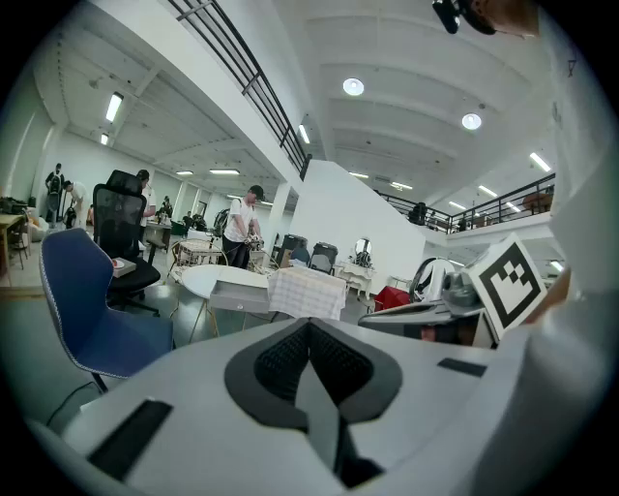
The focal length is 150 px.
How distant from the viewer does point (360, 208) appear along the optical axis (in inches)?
156.42

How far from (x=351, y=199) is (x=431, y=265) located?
3494 mm

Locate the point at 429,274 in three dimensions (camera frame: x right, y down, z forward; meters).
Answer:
(0.912, 0.201, 0.917)

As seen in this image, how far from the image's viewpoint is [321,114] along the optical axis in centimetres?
397.9

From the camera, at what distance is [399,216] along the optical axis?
374.6 centimetres

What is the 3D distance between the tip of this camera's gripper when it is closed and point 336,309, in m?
1.160

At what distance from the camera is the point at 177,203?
15.910ft

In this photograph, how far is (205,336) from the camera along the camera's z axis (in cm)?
97.8

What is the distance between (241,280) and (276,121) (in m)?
3.419

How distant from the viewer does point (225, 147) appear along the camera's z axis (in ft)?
7.885

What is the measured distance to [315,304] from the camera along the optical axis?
3.971ft

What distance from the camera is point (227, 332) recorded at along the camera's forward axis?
1.137m

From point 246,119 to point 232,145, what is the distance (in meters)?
0.894

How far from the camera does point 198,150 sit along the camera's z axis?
267.8 centimetres

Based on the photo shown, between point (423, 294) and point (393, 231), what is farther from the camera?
point (393, 231)

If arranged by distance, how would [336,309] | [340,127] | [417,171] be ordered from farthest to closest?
[417,171] > [340,127] > [336,309]

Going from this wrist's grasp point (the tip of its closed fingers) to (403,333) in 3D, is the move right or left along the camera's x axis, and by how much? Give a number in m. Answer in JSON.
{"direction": "right", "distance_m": 0.085}

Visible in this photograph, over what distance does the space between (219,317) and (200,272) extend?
89.1cm

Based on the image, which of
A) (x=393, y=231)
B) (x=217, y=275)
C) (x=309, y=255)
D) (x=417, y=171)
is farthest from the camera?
(x=417, y=171)

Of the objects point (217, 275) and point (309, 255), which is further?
point (309, 255)

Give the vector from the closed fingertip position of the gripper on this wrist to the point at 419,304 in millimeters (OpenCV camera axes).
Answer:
(138, 22, 50)

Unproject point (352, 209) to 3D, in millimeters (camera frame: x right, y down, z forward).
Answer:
(1228, -1102, 4016)

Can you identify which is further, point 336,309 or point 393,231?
point 393,231

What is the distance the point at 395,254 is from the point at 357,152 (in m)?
5.176

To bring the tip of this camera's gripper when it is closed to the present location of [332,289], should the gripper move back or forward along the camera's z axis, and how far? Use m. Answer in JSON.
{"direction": "forward", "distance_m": 1.092}

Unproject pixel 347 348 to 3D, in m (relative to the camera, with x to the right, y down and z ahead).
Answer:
(0.021, 0.057, 0.072)

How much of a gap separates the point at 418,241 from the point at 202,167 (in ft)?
23.768
